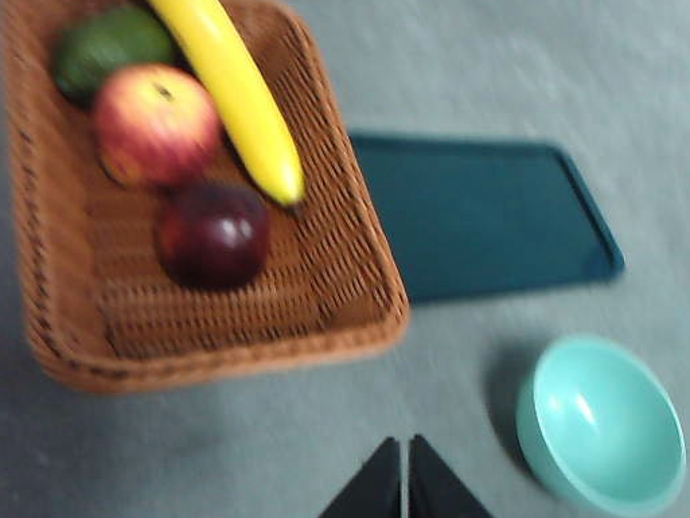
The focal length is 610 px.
quick check: gripper to the left of the yellow banana at (232, 86)? Format: JSON
=> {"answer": false}
Is the dark flat tray at (483, 213) farther from the camera than the red-orange apple at (155, 123)? Answer farther if so, closer if not. Format: JSON
=> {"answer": "farther"}
Tell me whether the green fruit at (110, 45) needs to go down or up in the image to reach the plum at (214, 234). Format: JSON
=> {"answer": "down"}
I need the green fruit at (110, 45) at the dark flat tray at (483, 213). Do I move it left or right in the picture? Format: JSON
=> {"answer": "right"}
I need the dark flat tray at (483, 213) at the red-orange apple at (155, 123). Do I move it left or right in the picture? Format: JSON
=> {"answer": "left"}
If you had to move the plum at (214, 234) by hand to line it up with the gripper, which sideways direction in the image would you move it? Format: JSON
=> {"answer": "right"}
